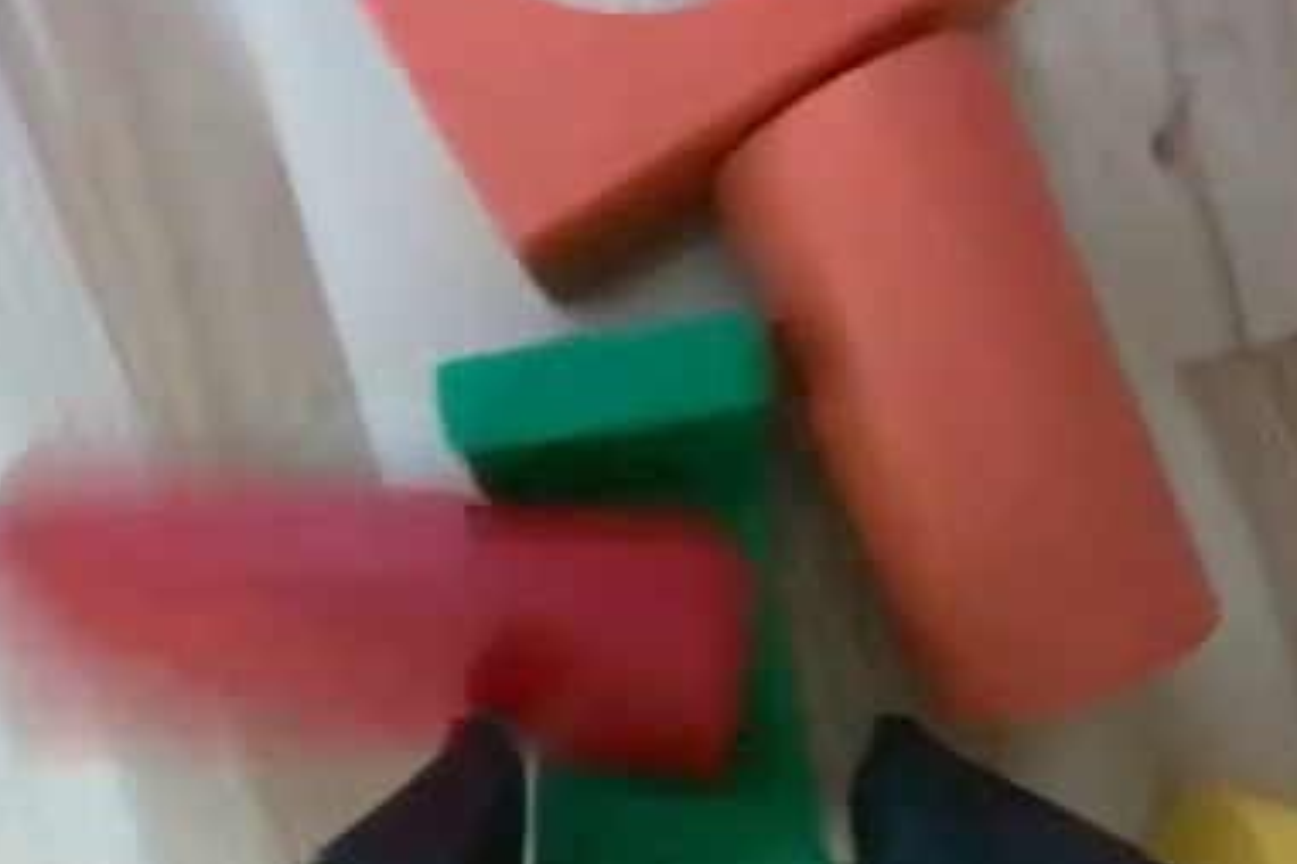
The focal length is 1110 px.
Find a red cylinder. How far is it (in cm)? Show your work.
Pixel: (882, 192)
Edges: (838, 81), (1089, 697)
Apparent size = sqrt((1089 - 838)**2 + (697 - 81)**2) = 665 px
True size ~ 6.0 cm
Distance = focal length * true size / apparent size = 1110 * 6.0 / 665 = 10.0 cm
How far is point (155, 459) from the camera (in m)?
0.133
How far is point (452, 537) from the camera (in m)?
0.101
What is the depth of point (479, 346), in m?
0.128
